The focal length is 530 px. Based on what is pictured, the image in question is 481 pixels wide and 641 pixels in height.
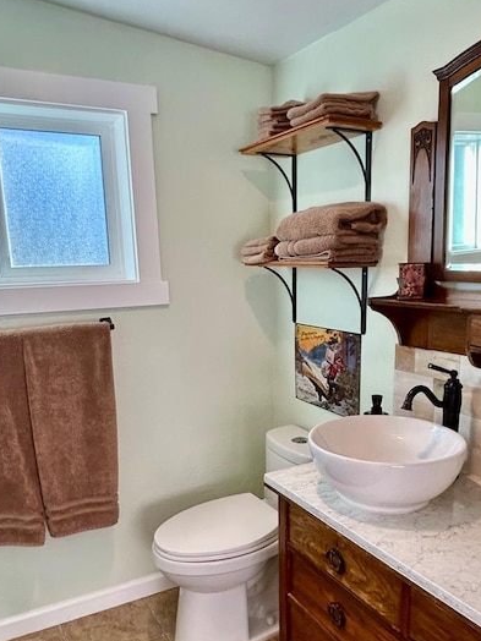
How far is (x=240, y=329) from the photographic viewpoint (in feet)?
7.83

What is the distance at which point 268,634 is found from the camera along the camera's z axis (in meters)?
1.93

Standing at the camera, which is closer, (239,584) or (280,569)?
(280,569)

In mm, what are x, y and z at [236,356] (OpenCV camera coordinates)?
(-14, 170, 2387)

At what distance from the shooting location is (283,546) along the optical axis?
59.3 inches

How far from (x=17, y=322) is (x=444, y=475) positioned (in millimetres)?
1517

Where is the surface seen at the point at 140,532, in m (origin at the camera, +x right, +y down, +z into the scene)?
(-0.43, 0.92, 2.21)

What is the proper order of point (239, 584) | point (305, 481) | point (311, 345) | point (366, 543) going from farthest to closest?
point (311, 345) → point (239, 584) → point (305, 481) → point (366, 543)

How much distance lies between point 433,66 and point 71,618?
92.7 inches

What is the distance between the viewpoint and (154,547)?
1.83 m

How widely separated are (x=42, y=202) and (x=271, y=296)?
1.01 metres

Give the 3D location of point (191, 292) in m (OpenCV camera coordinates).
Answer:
(-0.20, -0.10, 2.25)

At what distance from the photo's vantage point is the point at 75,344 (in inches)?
77.0

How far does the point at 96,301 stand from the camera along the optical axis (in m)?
2.06

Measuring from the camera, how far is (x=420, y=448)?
1488 mm

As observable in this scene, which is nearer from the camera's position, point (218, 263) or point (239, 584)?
point (239, 584)

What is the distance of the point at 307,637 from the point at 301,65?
2.03 m

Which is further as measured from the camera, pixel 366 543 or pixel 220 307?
pixel 220 307

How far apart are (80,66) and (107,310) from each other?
33.3 inches

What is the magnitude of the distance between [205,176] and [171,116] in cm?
25

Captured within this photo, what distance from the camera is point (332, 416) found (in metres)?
2.10

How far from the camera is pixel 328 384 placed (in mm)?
2115

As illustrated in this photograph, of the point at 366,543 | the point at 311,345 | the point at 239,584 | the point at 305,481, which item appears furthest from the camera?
the point at 311,345
